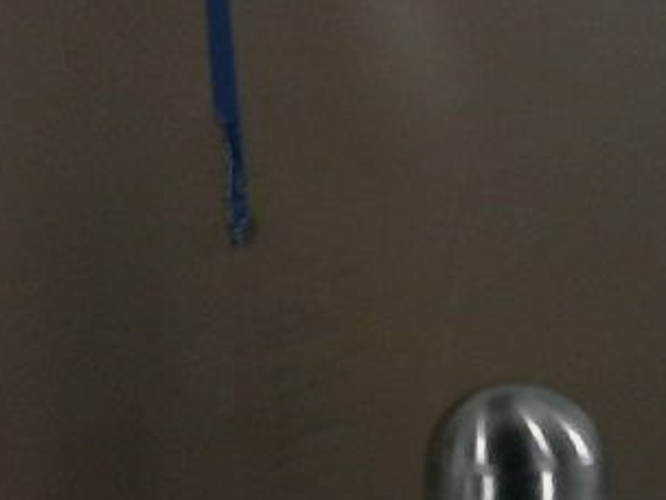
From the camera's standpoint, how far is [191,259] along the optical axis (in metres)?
0.396

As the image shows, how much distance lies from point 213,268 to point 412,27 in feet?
0.432

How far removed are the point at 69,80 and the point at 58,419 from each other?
0.141m

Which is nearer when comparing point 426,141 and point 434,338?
point 434,338

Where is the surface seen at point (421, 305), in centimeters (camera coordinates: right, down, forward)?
(3.3, 2.1, 38.1)

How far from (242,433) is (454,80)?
0.536 ft

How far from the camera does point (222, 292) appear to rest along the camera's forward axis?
1.280ft

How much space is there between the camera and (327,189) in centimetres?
40.2

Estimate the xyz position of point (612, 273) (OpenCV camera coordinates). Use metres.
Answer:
(0.105, 0.009, 0.378)

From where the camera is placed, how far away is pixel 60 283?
39.8 centimetres

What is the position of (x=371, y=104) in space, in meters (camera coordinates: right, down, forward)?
(0.016, -0.059, 0.414)

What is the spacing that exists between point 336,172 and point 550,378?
0.116m

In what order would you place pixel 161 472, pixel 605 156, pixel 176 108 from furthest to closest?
pixel 176 108 > pixel 605 156 > pixel 161 472

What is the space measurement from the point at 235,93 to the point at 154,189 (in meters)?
0.052

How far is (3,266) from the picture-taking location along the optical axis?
403 mm

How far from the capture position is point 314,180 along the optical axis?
404mm

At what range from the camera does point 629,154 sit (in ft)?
1.295

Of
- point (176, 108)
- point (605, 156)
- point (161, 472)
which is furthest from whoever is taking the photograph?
point (176, 108)

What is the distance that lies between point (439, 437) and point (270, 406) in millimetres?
241

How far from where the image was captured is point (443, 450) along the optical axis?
13.3 centimetres

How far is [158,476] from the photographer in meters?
0.368

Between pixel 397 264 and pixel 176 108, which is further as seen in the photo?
pixel 176 108

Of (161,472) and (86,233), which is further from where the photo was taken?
(86,233)
